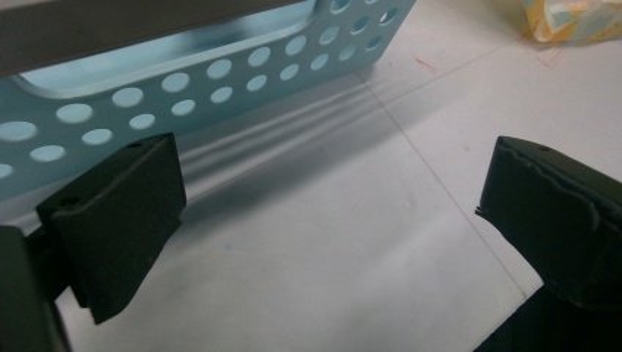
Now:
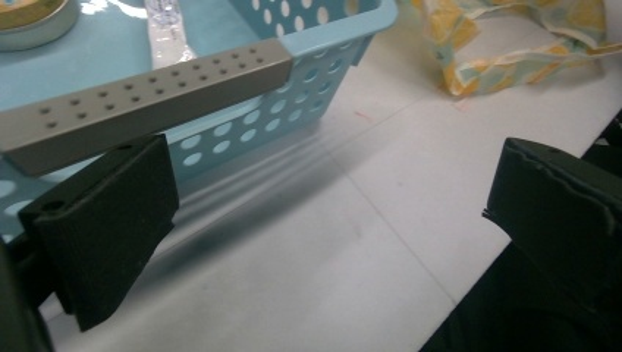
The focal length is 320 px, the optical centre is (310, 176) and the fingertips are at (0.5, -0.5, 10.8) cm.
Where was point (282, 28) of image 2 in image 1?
out of view
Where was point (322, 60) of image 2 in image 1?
out of view
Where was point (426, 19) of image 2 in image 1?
out of view
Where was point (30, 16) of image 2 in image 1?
out of view
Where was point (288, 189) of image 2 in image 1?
[332, 143]
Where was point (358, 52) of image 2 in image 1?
out of view
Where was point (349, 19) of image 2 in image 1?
out of view
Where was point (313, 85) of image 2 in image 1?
[374, 11]
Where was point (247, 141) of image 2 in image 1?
[287, 80]
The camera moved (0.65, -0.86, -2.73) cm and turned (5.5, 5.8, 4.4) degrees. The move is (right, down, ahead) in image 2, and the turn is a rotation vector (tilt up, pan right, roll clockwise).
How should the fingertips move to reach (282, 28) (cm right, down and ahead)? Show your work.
In image 1: out of view, so can't triangulate
Depth by eye: about 19.8 cm
Right of the camera = (x - centre x) * depth / focal length = (282 - 310) * 19.8 / 320 = -1.7 cm
Down from the camera = (y - centre y) * depth / focal length = (28 - 176) * 19.8 / 320 = -9.2 cm
Offset = (right, down, depth) - fingertips = (-1.7, -9.2, 19.8) - (0.5, -0.5, 10.8) = (-2.2, -8.7, 9.0) cm
Is that point where the fingertips would close? no
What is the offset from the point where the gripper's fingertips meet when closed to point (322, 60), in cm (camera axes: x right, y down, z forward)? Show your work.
In image 1: out of view, so can't triangulate
Depth by eye: about 14.2 cm
Right of the camera = (x - centre x) * depth / focal length = (322 - 310) * 14.2 / 320 = 0.5 cm
Down from the camera = (y - centre y) * depth / focal length = (60 - 176) * 14.2 / 320 = -5.1 cm
Offset = (right, down, depth) - fingertips = (0.5, -5.1, 14.2) - (0.5, -0.5, 10.8) = (0.0, -4.6, 3.4) cm
Is that point where the fingertips would close? no
